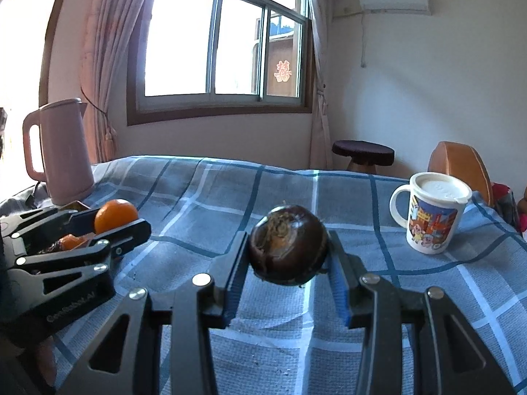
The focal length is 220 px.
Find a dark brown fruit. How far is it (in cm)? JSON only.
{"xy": [288, 245], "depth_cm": 9.8}
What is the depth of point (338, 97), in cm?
246.4
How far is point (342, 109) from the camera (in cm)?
247.1
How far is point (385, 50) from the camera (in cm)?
194.7
